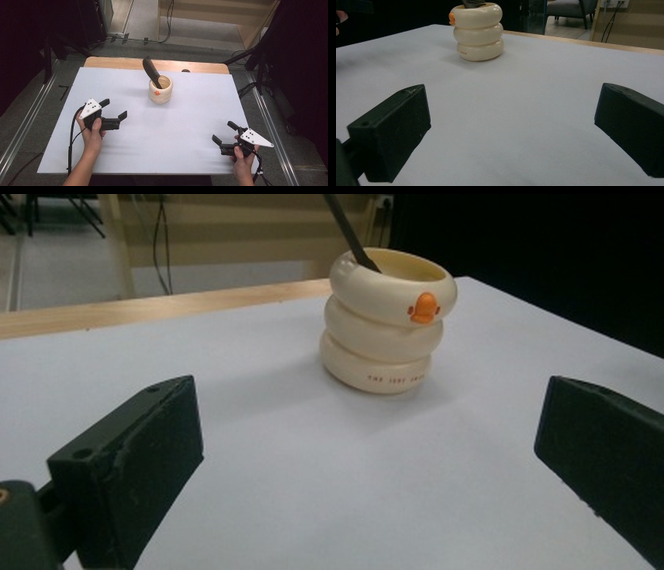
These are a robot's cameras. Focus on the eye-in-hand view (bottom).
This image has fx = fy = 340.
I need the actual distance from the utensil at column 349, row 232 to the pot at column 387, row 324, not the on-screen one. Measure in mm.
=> 70 mm
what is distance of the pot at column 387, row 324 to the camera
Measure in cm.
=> 25.4 cm
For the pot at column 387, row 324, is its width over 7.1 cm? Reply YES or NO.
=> YES
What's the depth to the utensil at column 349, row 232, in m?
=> 0.234 m
